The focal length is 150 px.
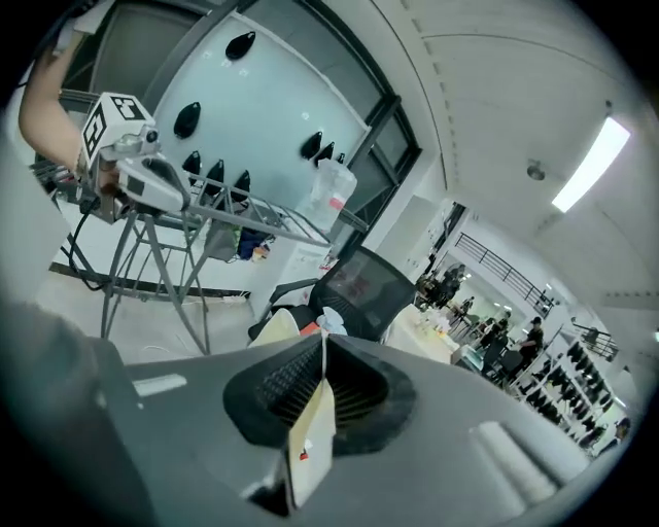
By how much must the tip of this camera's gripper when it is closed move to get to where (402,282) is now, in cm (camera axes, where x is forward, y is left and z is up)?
(73.8, -44.7, -8.7)

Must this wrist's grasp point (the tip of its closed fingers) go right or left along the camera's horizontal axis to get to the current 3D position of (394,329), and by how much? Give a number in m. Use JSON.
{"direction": "right", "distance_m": 0.393}

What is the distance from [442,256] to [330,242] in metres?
6.87

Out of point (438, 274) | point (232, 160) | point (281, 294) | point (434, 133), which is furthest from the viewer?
point (438, 274)

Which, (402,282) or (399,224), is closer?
(402,282)

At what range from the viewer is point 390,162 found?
6.285 feet

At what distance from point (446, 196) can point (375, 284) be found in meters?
3.08

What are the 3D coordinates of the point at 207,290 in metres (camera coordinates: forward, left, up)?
(1.057, 0.940, -0.258)

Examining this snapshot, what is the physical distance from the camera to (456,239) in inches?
222.15

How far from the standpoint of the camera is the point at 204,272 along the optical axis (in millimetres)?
964

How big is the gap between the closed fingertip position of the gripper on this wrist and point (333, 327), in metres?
0.78

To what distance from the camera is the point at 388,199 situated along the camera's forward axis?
210.0 cm

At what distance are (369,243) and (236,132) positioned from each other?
1.99 meters

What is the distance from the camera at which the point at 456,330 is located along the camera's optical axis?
12.589 ft

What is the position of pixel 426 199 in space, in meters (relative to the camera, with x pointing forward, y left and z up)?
(2.210, -1.652, 0.970)

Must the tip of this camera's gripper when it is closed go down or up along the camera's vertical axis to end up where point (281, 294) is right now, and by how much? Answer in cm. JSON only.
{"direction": "down", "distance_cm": 11.8}

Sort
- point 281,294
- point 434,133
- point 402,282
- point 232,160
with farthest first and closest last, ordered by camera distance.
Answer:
point 434,133 → point 232,160 → point 402,282 → point 281,294

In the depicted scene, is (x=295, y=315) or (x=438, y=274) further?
(x=438, y=274)

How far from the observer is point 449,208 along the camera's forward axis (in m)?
3.25

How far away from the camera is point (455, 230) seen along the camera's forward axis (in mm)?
5393

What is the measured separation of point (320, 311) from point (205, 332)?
76.2 cm

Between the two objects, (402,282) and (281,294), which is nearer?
(281,294)

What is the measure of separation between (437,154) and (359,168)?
1.27 m

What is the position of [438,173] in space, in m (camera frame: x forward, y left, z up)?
(1.997, -1.791, 1.357)

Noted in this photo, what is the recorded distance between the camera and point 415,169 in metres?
1.90

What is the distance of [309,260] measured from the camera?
110.5 centimetres

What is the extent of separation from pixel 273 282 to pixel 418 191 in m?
2.21
